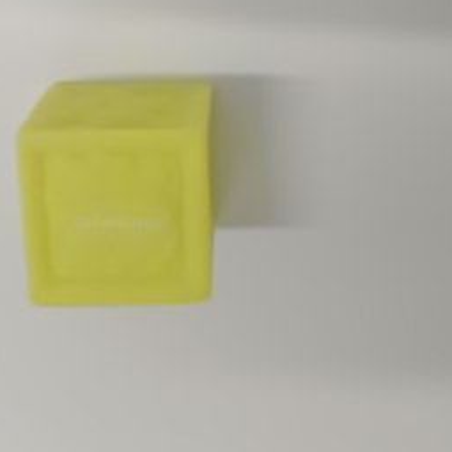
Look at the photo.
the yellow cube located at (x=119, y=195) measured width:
5 centimeters.
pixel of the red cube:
Not in this picture.
